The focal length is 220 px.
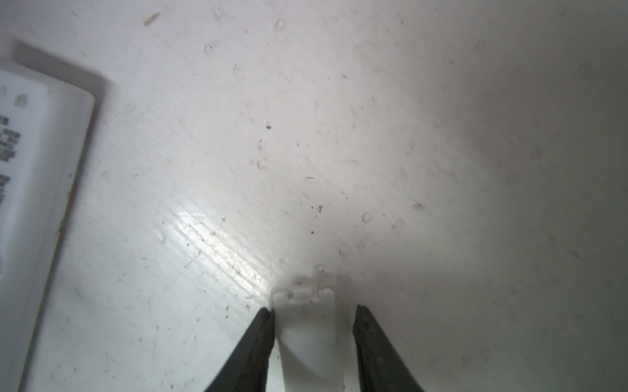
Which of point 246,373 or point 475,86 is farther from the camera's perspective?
point 475,86

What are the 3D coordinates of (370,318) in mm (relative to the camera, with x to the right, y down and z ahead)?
(22, 46, 85)

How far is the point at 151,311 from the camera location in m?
0.10

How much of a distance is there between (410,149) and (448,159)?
0.053 feet

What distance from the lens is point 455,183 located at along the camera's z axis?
9.1cm

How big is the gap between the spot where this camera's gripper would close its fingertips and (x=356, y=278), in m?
0.03

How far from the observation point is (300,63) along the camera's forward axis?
90 mm

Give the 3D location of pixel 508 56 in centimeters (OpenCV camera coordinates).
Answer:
(7.7, -5.0, 8.7)

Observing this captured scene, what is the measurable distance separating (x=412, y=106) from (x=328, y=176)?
0.04 meters

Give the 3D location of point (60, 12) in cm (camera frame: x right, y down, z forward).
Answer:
(-10.8, -7.2, 9.4)

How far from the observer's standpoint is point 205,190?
0.10 meters

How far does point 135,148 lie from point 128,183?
15mm

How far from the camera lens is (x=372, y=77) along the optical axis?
0.09 m

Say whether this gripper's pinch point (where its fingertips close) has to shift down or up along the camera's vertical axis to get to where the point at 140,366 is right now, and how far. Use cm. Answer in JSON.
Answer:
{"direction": "down", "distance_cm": 2.6}

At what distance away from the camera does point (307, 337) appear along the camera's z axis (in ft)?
0.30

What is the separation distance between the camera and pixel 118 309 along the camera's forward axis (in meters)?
0.10

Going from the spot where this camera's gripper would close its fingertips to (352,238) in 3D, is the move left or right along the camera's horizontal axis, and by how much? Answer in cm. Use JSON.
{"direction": "right", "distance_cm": 1.8}

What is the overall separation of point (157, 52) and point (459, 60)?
0.12 metres

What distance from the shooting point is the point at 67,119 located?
0.281 feet

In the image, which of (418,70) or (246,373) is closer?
(246,373)

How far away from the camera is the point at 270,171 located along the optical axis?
0.09 meters

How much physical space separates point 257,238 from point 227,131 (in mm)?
45

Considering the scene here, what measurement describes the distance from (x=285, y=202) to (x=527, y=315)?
0.11 m

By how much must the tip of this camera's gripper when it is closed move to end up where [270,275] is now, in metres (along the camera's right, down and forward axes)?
(-0.018, -0.016, 0.003)

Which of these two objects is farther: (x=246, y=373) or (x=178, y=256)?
(x=178, y=256)
